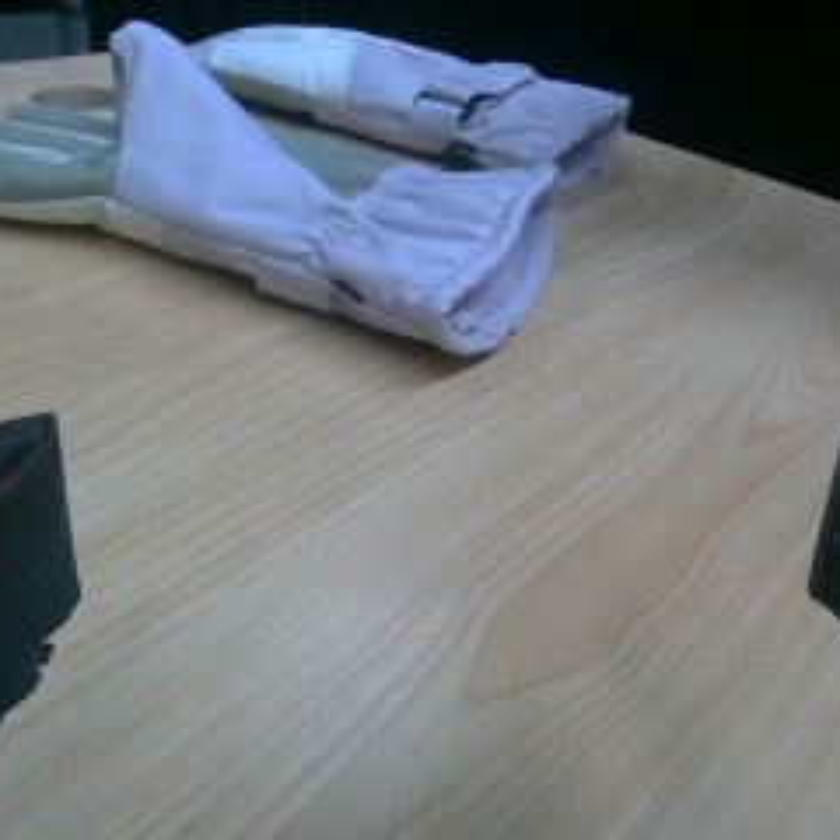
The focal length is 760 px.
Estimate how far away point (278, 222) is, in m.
0.243
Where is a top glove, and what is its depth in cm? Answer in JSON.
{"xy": [488, 113], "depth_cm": 35.6}
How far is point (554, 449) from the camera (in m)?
0.207
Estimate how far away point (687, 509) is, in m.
0.192
